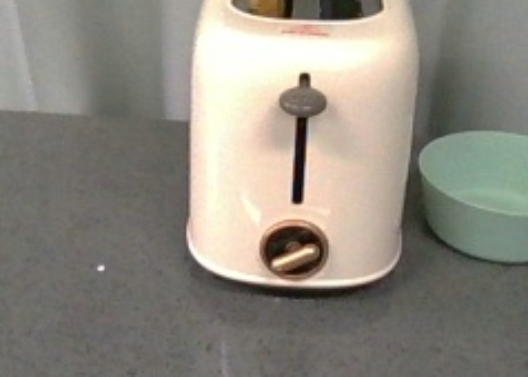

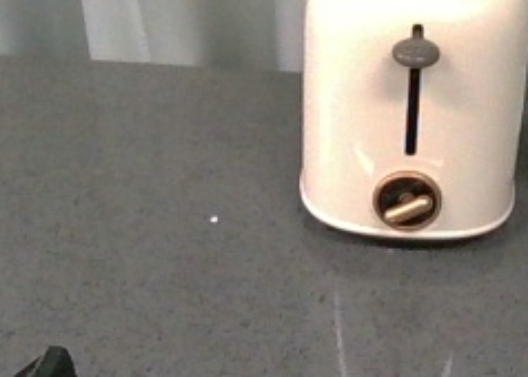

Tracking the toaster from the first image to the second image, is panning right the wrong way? no
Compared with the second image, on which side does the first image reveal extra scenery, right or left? right
